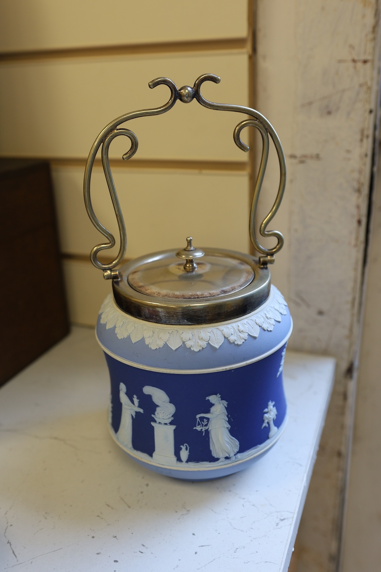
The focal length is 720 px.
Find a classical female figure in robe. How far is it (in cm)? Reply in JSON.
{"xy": [219, 429], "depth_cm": 49.2}
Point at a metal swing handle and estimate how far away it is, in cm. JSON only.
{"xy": [184, 98], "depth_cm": 47.5}
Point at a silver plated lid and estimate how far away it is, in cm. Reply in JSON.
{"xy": [192, 288], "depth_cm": 49.3}
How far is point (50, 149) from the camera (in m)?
0.703
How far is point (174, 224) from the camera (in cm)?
67.4
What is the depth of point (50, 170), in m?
0.702
